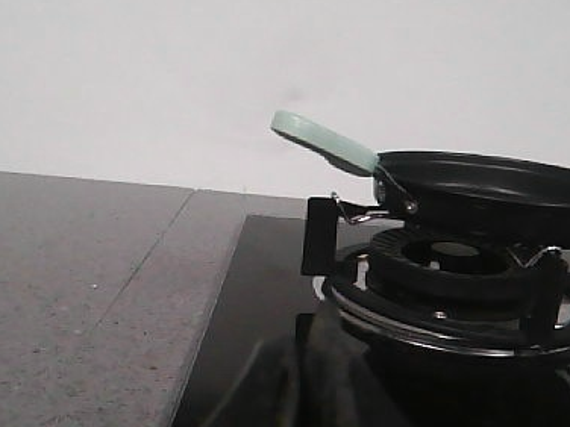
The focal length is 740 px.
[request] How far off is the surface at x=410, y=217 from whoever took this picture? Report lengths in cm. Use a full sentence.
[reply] In this image, the depth of the surface at x=410, y=217 is roughly 41.7 cm.
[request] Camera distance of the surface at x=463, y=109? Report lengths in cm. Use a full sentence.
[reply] The camera depth at the surface at x=463, y=109 is 72.4 cm.
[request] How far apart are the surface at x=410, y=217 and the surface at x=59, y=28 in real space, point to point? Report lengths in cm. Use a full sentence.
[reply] The distance of the surface at x=410, y=217 from the surface at x=59, y=28 is about 44.7 cm.
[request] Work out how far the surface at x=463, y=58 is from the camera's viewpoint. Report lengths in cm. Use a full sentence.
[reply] The picture puts the surface at x=463, y=58 at a depth of 71.1 cm.
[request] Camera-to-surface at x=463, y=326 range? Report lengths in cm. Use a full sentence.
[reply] Looking through the camera, the surface at x=463, y=326 is about 40.4 cm away.
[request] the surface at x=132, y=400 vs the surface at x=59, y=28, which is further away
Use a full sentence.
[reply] Between the surface at x=132, y=400 and the surface at x=59, y=28, the object deeper in the scene is the surface at x=59, y=28.
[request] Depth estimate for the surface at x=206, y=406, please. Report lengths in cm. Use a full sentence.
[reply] The z-distance from the camera to the surface at x=206, y=406 is 33.3 cm.
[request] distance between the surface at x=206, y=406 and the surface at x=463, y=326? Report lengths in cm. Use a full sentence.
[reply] Going straight from the surface at x=206, y=406 to the surface at x=463, y=326 covers 15.2 cm.
